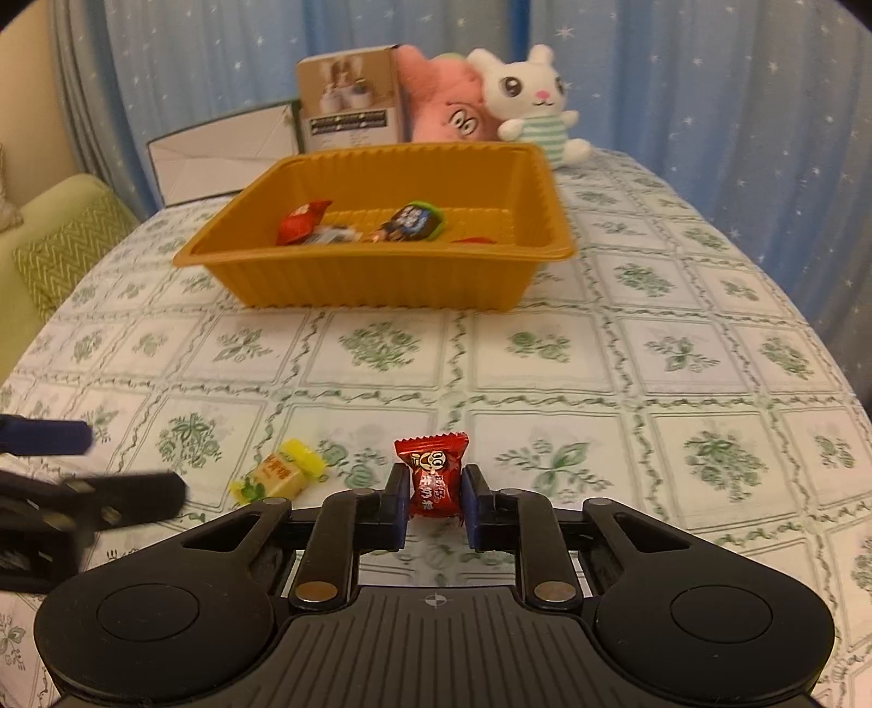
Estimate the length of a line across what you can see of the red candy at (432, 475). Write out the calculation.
Real span ≈ 3.0 cm
Edges: (431, 436), (434, 518)
Apparent span = √((434 - 431)² + (518 - 436)²) = 82 px
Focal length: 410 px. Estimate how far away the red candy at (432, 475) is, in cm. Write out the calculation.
Depth = focal length · real span / apparent span = 410 · 3.0 / 82 = 15.0 cm
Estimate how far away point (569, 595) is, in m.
0.055
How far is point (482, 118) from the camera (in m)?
0.457
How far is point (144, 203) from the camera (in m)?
1.047
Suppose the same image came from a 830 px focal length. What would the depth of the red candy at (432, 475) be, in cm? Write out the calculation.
Depth = focal length · real span / apparent span = 830 · 3.0 / 82 = 30.4 cm
